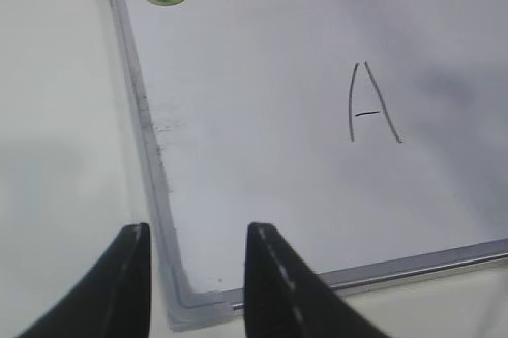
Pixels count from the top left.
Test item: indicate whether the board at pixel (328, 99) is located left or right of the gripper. right
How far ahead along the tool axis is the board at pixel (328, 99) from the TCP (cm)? Approx. 39.7 cm.
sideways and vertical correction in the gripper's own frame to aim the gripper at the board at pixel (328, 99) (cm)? 13.7 cm to the right; 8.5 cm down.
